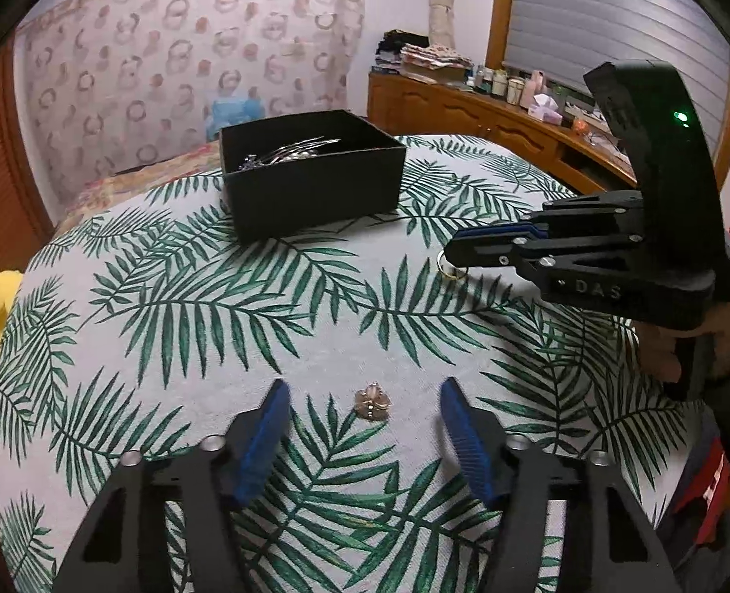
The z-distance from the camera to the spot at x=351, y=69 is 171.0 centimetres.
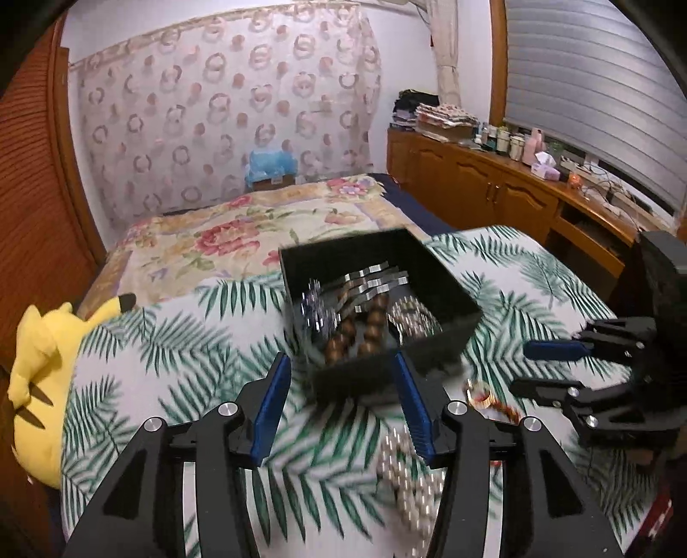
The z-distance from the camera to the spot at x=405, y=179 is 192.1 centimetres.
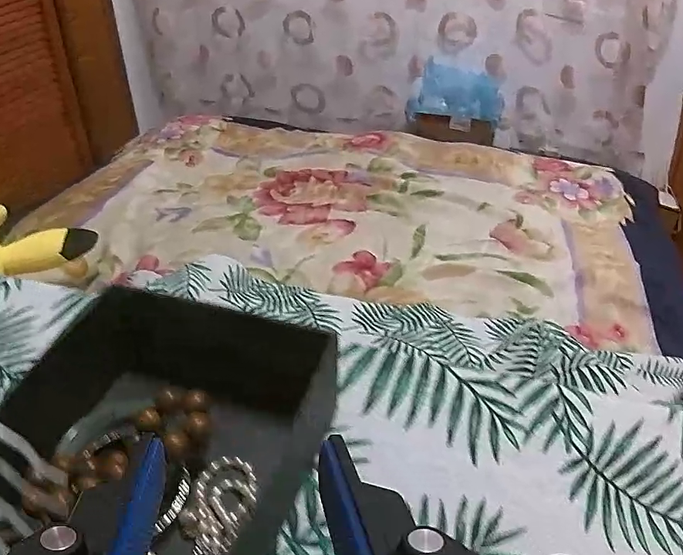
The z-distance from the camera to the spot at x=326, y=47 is 181.4 centimetres.
